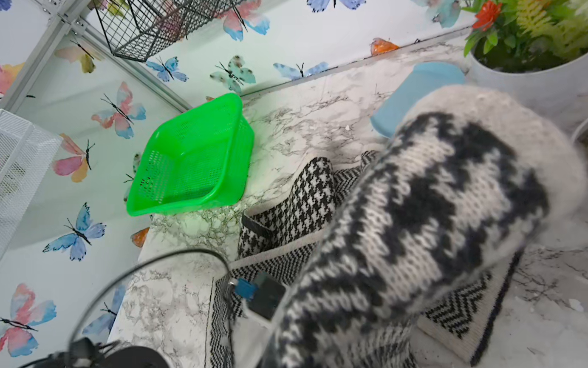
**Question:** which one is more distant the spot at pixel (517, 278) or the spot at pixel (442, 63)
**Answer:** spot at pixel (442, 63)

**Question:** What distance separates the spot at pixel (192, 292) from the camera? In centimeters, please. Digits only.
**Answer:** 61.2

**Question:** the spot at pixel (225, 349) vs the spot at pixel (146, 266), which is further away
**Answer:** spot at pixel (146, 266)

